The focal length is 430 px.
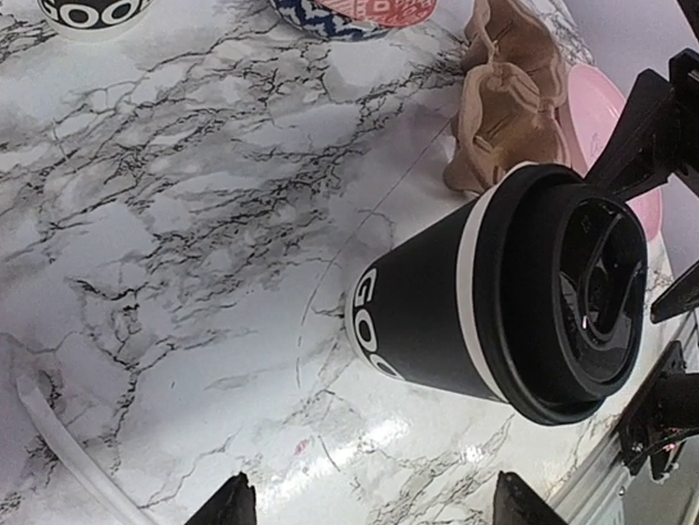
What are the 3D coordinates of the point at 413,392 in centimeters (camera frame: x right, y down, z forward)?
(3.5, 7.1, 22.8)

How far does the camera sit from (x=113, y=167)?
6.86 inches

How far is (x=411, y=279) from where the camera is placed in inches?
6.07

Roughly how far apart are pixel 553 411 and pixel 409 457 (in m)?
0.121

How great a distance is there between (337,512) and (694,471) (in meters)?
0.597

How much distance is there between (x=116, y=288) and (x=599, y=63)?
64.9 centimetres

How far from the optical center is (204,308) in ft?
0.604

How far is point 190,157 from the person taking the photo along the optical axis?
193 millimetres

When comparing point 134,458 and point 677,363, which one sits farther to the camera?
point 677,363

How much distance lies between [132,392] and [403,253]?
5.00 inches

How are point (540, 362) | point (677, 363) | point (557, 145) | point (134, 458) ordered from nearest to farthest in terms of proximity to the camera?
point (540, 362) → point (134, 458) → point (557, 145) → point (677, 363)

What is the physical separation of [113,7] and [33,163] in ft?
0.259

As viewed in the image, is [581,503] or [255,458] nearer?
[255,458]

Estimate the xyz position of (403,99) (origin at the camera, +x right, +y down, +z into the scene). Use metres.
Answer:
(0.034, -0.106, 0.268)

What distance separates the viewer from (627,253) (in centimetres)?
13.3

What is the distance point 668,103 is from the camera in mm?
147

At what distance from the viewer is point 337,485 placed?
0.644 feet

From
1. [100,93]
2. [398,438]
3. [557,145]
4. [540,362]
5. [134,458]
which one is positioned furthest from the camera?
[557,145]

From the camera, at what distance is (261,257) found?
7.94 inches

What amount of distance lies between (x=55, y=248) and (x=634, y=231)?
227 mm

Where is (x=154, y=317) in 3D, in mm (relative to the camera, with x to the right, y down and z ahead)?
(-84, 23, 173)

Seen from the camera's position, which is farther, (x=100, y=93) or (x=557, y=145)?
(x=557, y=145)

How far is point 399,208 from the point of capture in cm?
24.8
